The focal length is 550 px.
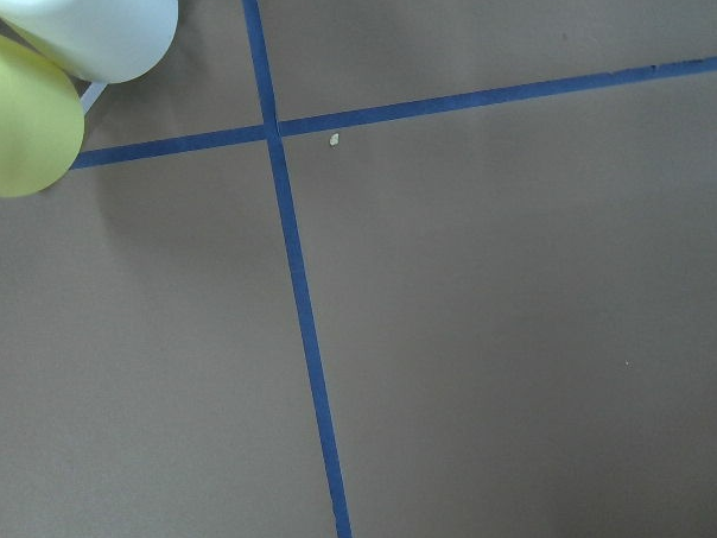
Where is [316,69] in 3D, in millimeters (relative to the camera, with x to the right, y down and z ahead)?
(-28, -132, 367)

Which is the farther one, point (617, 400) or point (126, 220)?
point (617, 400)

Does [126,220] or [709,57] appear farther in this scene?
[709,57]

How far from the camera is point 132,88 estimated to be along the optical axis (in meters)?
0.36

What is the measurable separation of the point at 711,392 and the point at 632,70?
9.34 inches

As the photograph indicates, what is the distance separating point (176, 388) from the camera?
368 millimetres

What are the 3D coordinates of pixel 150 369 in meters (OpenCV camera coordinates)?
(-0.138, 0.067, 0.366)

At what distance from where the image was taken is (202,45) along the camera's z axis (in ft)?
1.18

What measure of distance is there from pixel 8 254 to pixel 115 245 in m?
0.07

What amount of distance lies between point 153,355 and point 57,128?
0.535 ft

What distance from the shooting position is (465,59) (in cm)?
37.4

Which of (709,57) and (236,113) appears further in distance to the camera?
(709,57)

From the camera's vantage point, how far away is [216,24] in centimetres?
36.0

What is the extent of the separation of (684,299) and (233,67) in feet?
1.15

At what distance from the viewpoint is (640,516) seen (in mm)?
398

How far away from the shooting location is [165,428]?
36.8 cm

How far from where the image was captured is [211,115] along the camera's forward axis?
0.36 meters

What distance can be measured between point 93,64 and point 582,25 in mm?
310

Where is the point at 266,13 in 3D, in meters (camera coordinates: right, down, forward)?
(-0.060, -0.166, 0.362)

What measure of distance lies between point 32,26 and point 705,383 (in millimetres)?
457

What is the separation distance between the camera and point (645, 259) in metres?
0.39
